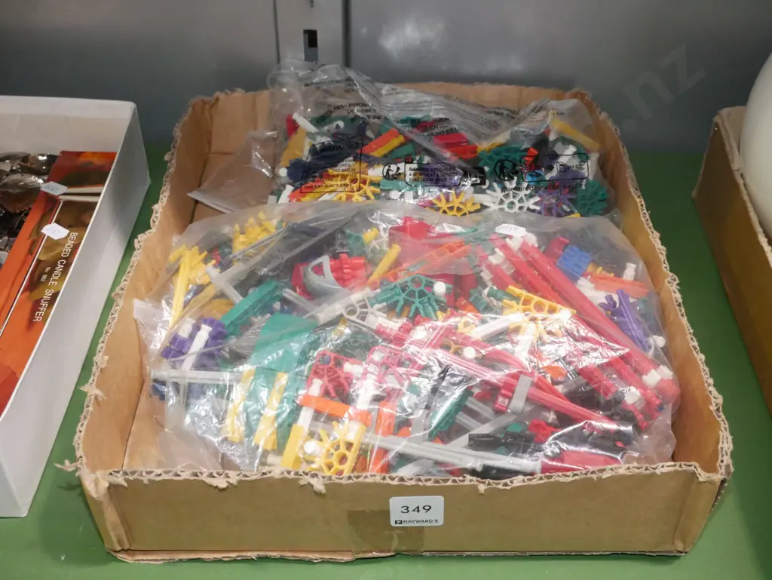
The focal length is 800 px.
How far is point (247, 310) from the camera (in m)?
0.410
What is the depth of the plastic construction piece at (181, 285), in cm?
42.5
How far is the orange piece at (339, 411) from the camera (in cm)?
40.7
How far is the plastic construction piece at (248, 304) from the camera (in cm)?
41.4
